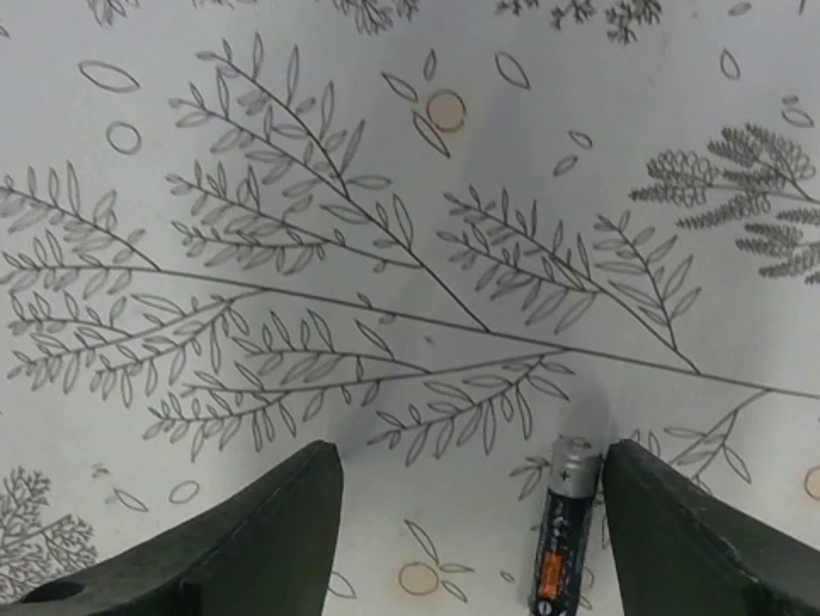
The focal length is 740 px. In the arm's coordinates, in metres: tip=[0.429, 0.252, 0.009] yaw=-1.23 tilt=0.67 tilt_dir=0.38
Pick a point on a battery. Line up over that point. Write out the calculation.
Battery: pixel (563, 538)
Spot straight below the gripper: (471, 451)
Error right in the image ≈ 0.020 m
Error up in the image ≈ -0.019 m
Image right, in the arm's axes = (cos(yaw), sin(yaw)) = (cos(-1.23), sin(-1.23)) = (0.334, -0.942)
Image up, in the arm's axes = (-sin(yaw), cos(yaw)) = (0.942, 0.334)
Move = error right × image right + error up × image up = 0.020 × (0.334, -0.942) + (-0.019) × (0.942, 0.334) = (-0.011, -0.025) m
New position = tip + move = (0.429, 0.252) + (-0.011, -0.025) = (0.418, 0.227) m
Length of the move = √((-0.011)² + (-0.025)²) = 0.027 m
Lined up before moving (within 0.02 m)? 0.027 ≥ 0.02, so no
